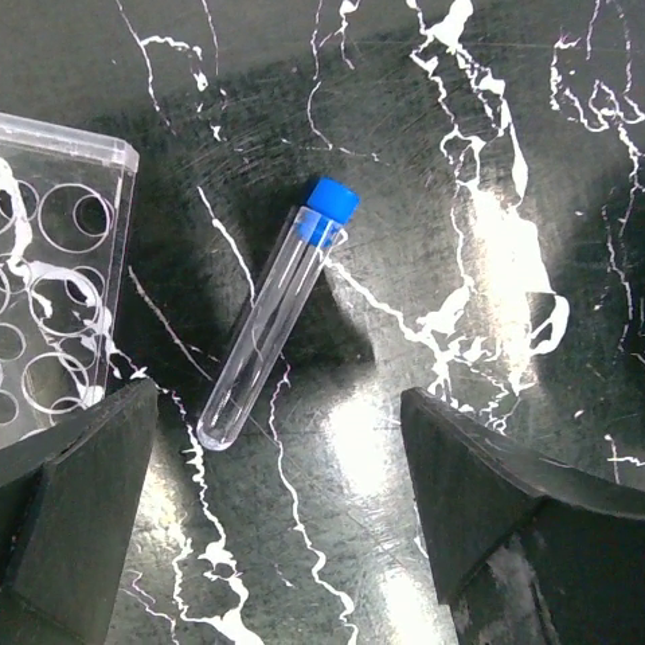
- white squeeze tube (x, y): No white squeeze tube in this image.
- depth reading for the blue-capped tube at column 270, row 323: 15.9 centimeters.
